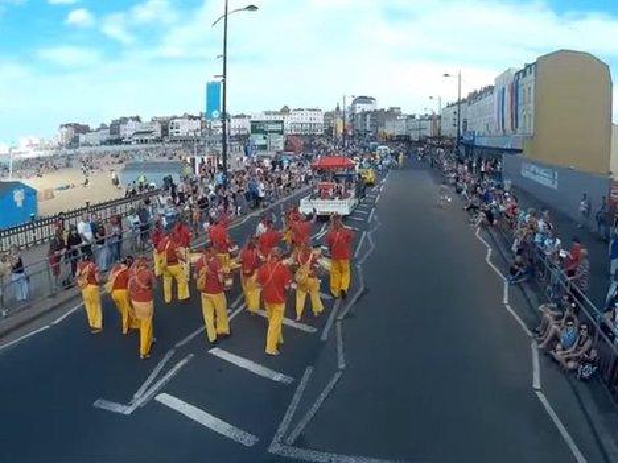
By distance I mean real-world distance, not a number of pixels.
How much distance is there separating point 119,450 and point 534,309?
366 inches

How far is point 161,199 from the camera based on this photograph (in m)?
25.7

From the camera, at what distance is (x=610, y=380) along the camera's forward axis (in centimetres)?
896

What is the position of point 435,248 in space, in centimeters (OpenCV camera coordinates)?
(417, 57, 2049)

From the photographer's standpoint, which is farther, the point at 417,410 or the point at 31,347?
the point at 31,347

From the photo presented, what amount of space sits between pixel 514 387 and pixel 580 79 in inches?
1522

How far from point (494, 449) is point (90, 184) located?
6061cm

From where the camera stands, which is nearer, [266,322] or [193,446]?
[193,446]

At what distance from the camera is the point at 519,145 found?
4673 centimetres

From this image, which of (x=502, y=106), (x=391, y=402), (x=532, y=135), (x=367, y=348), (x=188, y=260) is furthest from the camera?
(x=502, y=106)

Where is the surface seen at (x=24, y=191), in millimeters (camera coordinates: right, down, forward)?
(-12505, -1743, 27795)

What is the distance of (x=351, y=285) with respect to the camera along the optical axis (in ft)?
50.6

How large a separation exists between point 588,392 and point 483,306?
4.60 meters

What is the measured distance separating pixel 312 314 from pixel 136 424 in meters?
5.44

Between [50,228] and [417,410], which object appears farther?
[50,228]

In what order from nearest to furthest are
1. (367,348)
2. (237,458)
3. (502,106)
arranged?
(237,458), (367,348), (502,106)

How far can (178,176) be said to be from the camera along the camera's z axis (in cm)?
4487

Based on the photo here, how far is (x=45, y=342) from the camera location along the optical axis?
11513mm

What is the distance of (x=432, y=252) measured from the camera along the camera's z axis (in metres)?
19.8

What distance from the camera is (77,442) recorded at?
7.58m

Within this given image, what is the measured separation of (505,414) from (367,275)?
856 cm

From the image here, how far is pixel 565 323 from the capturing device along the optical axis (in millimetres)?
10291

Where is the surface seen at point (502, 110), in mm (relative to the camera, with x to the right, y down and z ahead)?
(17352, -10895, 55477)
